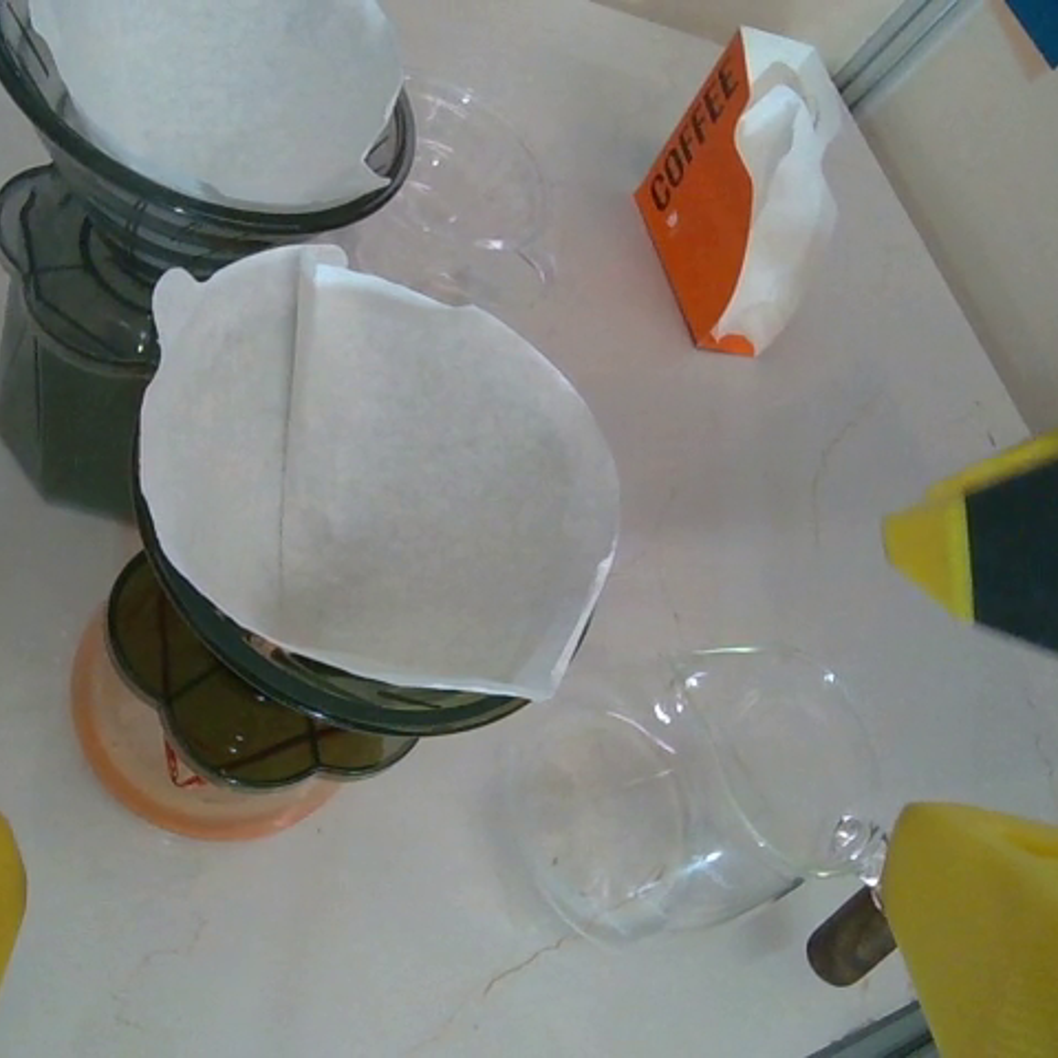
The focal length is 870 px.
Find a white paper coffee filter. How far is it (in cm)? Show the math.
Location: (252, 104)
Opposite edges: (73, 104), (393, 104)
Size in pixels = 393 - 73 = 320 px
Physical size: about 7.7 cm
Distance = focal length * physical size / size in pixels = 870 * 7.7 / 320 = 20.9 cm
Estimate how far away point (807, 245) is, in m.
0.51
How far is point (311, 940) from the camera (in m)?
0.29
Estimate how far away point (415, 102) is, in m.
0.52
